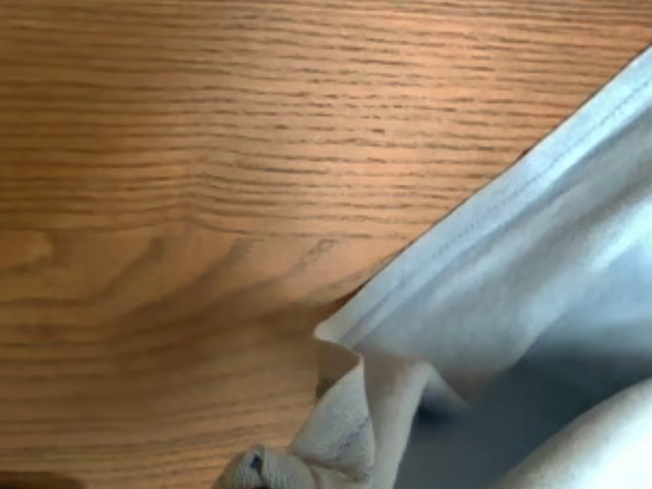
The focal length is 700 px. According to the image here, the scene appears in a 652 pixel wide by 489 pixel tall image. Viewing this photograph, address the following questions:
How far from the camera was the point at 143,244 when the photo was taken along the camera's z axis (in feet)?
0.824

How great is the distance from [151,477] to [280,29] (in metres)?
0.174

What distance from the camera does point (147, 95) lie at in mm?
244

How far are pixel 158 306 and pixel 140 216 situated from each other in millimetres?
34

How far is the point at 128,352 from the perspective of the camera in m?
0.257

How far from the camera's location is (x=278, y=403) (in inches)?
10.55

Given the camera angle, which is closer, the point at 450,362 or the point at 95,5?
the point at 95,5

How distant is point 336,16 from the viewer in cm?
24.9

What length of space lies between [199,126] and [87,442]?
126 mm

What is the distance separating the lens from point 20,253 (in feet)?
0.806

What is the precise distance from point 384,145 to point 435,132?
0.065ft

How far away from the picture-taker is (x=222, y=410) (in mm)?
265

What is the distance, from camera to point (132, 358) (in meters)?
0.257

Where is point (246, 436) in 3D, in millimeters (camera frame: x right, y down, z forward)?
(-31, 75, 268)

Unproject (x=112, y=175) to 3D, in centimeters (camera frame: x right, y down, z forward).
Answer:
(-7.6, -2.4, 24.6)

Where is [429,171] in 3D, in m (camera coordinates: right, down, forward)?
(0.038, -0.027, 0.262)

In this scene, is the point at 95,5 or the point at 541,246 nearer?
the point at 95,5

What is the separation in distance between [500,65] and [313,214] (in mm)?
87

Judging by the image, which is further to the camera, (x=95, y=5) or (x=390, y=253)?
(x=390, y=253)

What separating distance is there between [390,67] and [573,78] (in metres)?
0.069

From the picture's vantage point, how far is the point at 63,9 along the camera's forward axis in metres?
0.236
